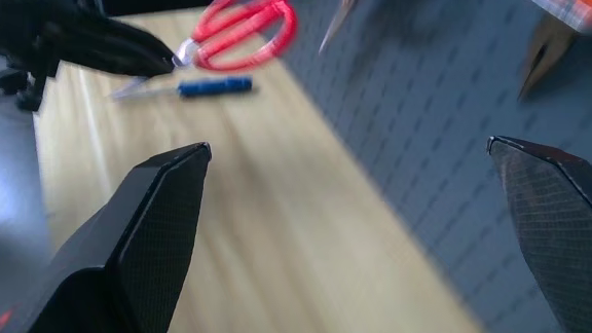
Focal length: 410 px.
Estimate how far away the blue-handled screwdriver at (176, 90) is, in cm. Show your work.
Real size ~ 16.1 cm
Edges: (114, 96), (252, 83)
Apparent size = sqrt((252 - 114)**2 + (96 - 83)**2) = 139 px
Depth = focal length * real size / apparent size = 410 * 16.1 / 139 = 47.5 cm
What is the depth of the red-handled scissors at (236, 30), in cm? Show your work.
Real size ~ 9.4 cm
Edges: (178, 64), (287, 2)
Apparent size = sqrt((287 - 178)**2 + (64 - 2)**2) = 125 px
Depth = focal length * real size / apparent size = 410 * 9.4 / 125 = 30.8 cm
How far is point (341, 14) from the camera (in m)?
0.350
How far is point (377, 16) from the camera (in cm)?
35.0
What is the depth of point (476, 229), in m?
0.309
